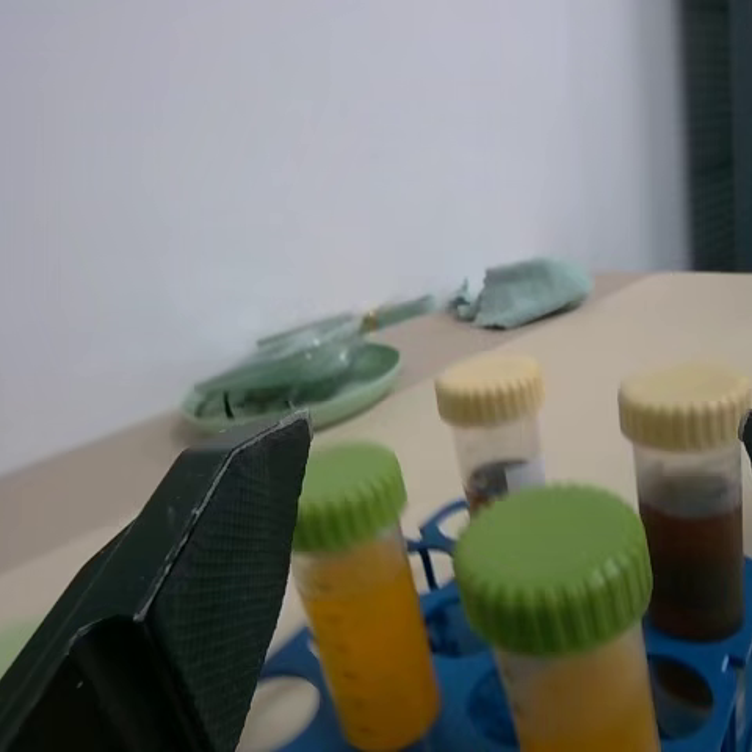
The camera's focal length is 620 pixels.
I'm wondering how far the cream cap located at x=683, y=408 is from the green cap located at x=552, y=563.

Somewhere around 2.5 in.

